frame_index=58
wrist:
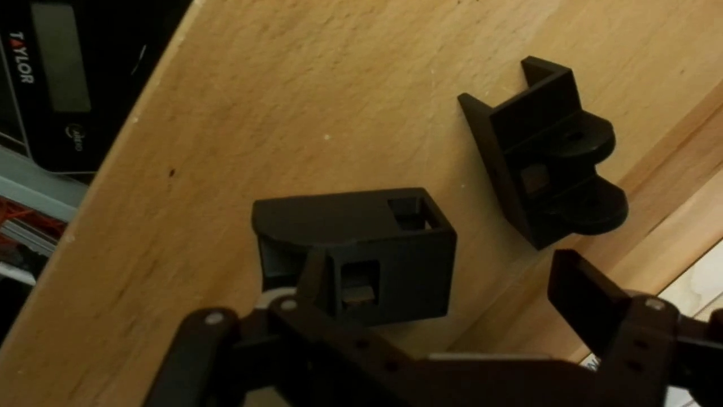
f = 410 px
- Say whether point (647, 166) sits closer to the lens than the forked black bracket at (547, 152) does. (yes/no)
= No
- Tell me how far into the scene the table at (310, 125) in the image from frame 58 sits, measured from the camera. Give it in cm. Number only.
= 17.5
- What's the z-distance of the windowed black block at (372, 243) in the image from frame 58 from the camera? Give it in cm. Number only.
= 16.5
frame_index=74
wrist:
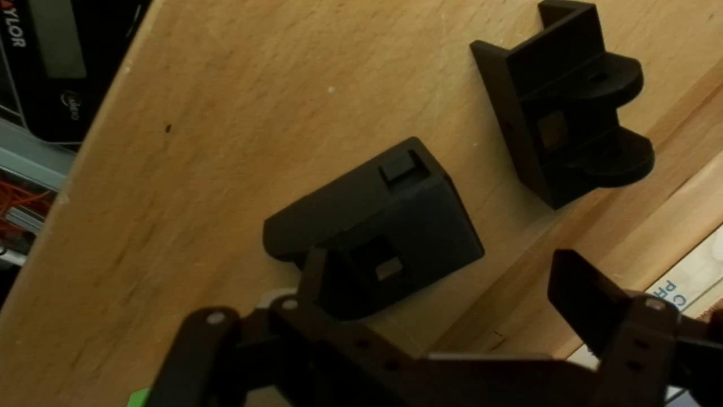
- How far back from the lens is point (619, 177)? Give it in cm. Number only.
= 15.0
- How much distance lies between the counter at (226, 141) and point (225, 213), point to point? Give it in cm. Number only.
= 3.5
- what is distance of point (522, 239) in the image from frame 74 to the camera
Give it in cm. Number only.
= 22.5
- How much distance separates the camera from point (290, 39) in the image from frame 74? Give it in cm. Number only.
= 15.7
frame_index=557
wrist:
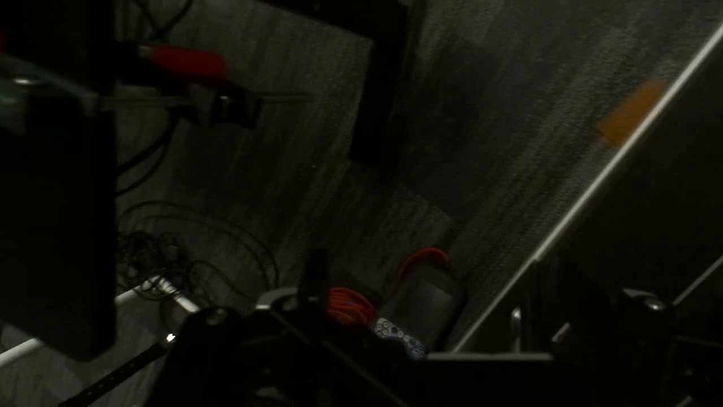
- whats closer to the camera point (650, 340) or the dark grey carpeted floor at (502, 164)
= point (650, 340)
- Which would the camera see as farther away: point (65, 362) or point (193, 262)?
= point (65, 362)
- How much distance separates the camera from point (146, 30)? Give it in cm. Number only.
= 110.6
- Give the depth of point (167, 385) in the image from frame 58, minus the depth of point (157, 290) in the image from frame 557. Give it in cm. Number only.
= -126.8
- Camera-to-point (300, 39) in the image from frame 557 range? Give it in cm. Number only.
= 97.6
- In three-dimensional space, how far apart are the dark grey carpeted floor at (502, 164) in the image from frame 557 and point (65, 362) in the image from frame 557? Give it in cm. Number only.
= 185.9
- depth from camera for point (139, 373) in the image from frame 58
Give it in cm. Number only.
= 22.2
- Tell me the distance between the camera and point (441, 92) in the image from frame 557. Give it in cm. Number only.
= 89.3
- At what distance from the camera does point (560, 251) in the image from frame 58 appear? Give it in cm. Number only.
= 15.5
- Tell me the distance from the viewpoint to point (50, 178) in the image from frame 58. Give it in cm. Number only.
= 27.9
